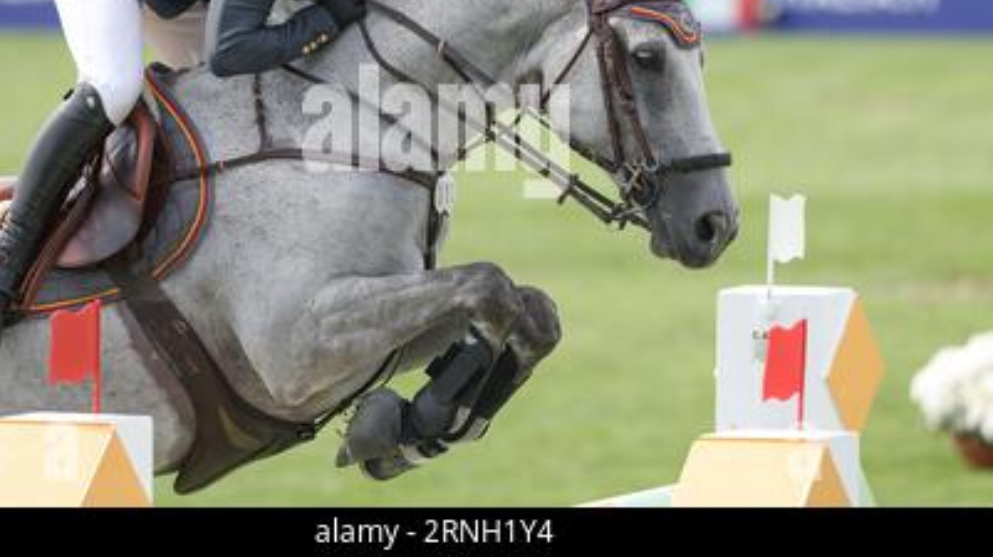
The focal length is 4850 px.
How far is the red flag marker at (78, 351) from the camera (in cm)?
944.5
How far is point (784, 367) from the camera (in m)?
9.633
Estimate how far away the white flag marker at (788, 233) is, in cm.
1014.8
